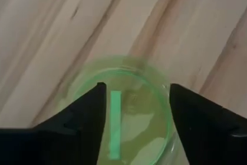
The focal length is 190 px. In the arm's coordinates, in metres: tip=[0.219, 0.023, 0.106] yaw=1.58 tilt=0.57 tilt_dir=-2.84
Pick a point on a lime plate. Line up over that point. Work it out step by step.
Lime plate: at (125, 102)
Where the gripper would land: (151, 95)
Error right in the picture ~ -0.029 m
Error up in the picture ~ -0.007 m
Picture right, in the arm's axes = (cos(yaw), sin(yaw)) = (cos(1.58), sin(1.58)) = (-0.009, 1.000)
Picture up, in the arm's axes = (-sin(yaw), cos(yaw)) = (-1.000, -0.009)
Move = error right * picture right + error up * picture up = -0.029 * (-0.009, 1.000) + (-0.007) * (-1.000, -0.009) = (0.007, -0.029) m
Target = tip + move = (0.219, 0.023) + (0.007, -0.029) = (0.226, -0.006) m
Distance to move = sqrt(0.007**2 + (-0.029)**2) = 0.030 m
Lined up already (within 0.02 m)? 0.030 >= 0.02, so no
